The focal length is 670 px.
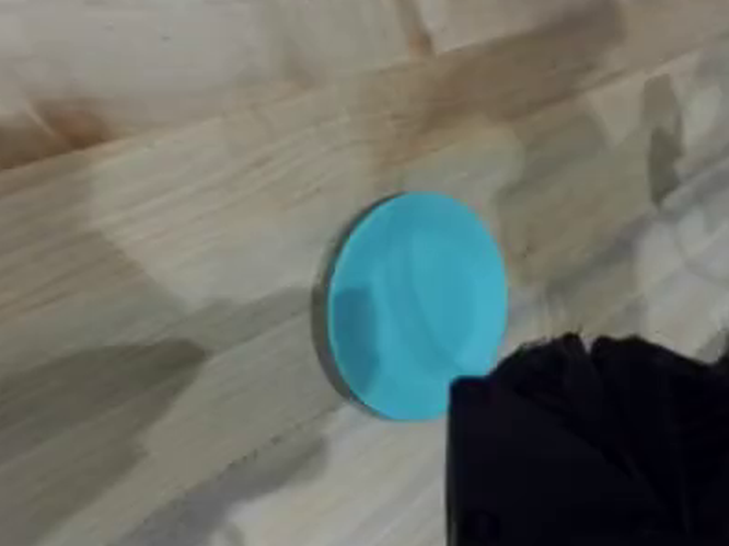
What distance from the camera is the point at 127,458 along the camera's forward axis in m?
0.263

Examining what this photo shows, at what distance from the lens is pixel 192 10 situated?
276 mm

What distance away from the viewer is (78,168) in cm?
25.3

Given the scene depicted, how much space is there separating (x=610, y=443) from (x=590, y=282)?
30.2 cm

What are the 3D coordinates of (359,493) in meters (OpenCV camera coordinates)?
(-0.002, 0.107, 0.324)

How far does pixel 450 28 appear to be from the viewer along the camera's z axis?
35.0 centimetres

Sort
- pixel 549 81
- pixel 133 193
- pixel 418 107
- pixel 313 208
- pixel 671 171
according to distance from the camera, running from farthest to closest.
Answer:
pixel 671 171 > pixel 549 81 > pixel 418 107 > pixel 313 208 > pixel 133 193

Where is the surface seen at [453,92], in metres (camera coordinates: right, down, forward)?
(0.047, -0.094, 0.352)

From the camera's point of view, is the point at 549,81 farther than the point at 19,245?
Yes

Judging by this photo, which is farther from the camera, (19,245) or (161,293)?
(161,293)

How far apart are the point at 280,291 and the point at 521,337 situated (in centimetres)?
15.9

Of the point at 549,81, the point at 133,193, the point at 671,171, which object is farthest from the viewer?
the point at 671,171

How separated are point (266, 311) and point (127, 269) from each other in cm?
5.9

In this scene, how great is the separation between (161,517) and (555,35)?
33.1 cm

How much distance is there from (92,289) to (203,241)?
0.045 m

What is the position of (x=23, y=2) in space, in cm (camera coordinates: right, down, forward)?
(-11.4, -9.1, 24.4)

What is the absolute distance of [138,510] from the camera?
10.45 inches

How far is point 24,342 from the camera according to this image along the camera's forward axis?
244 mm

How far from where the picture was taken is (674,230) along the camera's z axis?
1.567 ft

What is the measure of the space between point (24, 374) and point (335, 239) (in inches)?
5.32

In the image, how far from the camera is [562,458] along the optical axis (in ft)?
0.440

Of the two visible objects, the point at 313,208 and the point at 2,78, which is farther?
the point at 313,208

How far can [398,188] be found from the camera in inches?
13.11
